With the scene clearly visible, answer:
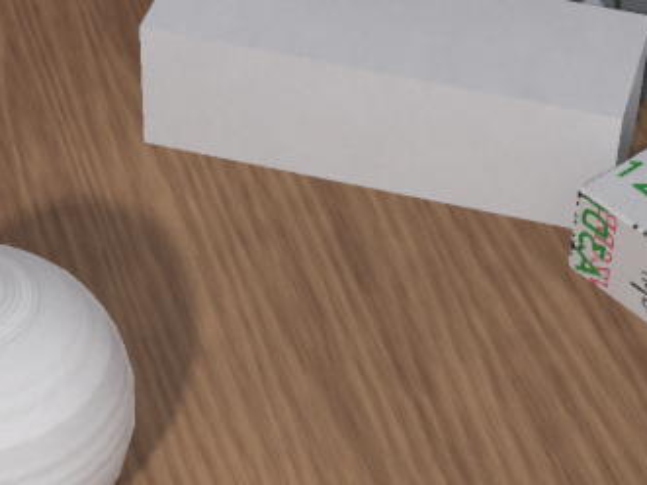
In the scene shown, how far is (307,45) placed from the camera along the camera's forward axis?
0.58 meters

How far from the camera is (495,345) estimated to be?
55.4 cm

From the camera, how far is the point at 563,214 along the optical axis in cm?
58.5

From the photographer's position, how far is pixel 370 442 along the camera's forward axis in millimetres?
529

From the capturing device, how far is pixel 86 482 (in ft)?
1.54

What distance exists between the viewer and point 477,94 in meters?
0.57
